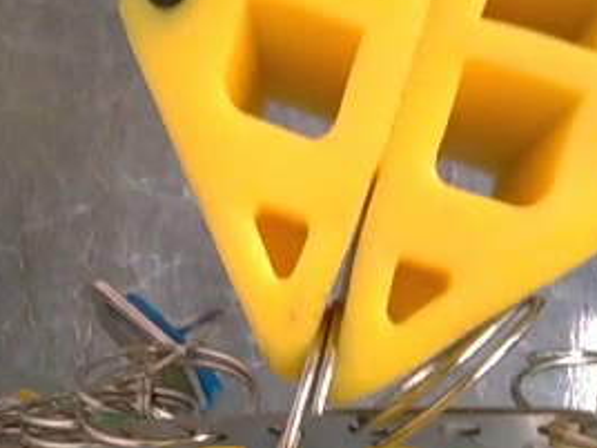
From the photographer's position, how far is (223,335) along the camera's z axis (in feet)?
0.806

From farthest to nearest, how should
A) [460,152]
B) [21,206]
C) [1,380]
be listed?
[21,206], [1,380], [460,152]

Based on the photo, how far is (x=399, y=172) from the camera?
2.98 inches

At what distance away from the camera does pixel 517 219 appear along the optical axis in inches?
2.96

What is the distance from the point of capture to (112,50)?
0.280 metres

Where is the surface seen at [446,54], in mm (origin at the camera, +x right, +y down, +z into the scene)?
(12, -14, 73)

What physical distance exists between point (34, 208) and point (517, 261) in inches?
7.98

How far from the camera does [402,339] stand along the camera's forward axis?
80mm

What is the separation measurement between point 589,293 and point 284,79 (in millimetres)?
196

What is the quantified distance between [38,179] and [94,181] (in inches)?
0.64

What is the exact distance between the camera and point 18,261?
24.8cm

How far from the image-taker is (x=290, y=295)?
79 millimetres

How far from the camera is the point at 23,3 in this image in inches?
11.15

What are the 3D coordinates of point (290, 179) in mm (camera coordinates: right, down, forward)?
(-1, -4, 76)

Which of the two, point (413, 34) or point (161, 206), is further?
point (161, 206)

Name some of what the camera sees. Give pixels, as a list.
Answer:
- blue key [177,333]
- silvery keyring [310,406]

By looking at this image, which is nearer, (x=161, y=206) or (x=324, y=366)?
(x=324, y=366)

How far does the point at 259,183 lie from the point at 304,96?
1.9 centimetres
